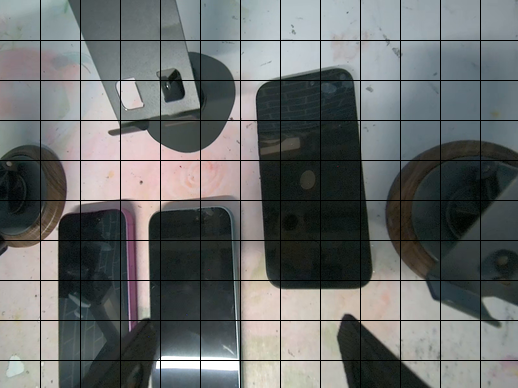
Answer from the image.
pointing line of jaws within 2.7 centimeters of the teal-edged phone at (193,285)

No.

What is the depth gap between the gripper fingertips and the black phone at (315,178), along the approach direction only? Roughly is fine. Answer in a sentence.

Along the tool axis, the black phone at (315,178) sits beyond the tool tip by 9 centimeters.

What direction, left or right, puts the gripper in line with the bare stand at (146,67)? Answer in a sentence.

In the photo, the bare stand at (146,67) is found to the left of the gripper.

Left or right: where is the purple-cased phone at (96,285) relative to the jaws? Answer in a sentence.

With the gripper as reference, the purple-cased phone at (96,285) sits to the left.

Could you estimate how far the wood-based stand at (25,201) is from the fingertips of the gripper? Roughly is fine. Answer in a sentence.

The distance separating the wood-based stand at (25,201) from the fingertips is 24 centimeters.

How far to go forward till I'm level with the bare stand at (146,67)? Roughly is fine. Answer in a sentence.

The forward offset of the bare stand at (146,67) from the gripper's fingertips along the approach axis is 9 centimeters.

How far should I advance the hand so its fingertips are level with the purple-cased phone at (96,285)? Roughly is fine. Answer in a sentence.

The along-axis distance from the fingertips to the purple-cased phone at (96,285) works out to 7 centimeters.

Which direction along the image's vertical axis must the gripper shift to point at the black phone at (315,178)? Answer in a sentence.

Judging by the wrist camera, the tool tip reaches alignment with the black phone at (315,178) by moving up.

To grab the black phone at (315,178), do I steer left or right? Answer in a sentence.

With the gripper as reference, the black phone at (315,178) sits to the right.

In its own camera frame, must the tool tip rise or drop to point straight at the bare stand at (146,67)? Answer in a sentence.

Pointing the TCP at the bare stand at (146,67) means moving it in the image up.

